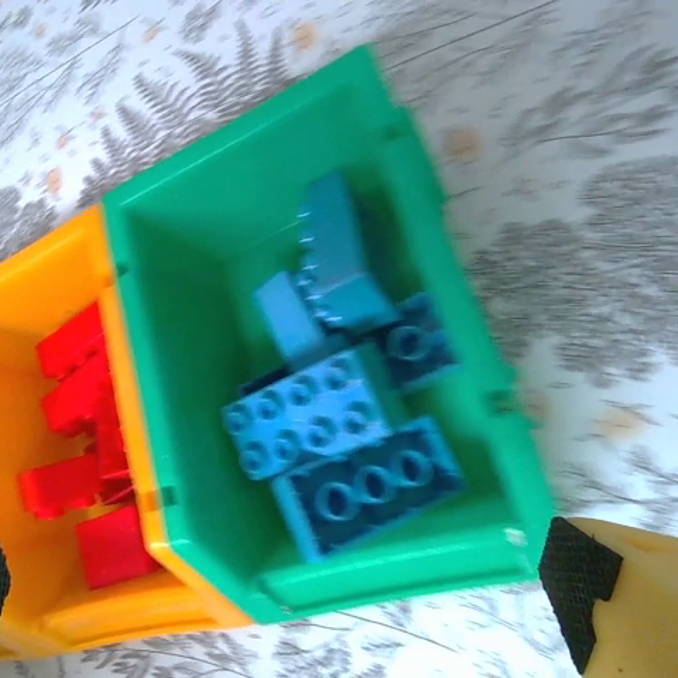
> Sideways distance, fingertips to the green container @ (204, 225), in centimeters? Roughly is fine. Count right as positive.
-3
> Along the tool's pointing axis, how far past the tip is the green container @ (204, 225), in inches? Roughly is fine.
7
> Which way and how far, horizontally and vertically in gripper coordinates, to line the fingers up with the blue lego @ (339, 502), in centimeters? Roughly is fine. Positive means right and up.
3, -6
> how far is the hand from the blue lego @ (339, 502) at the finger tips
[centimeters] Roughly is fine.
11
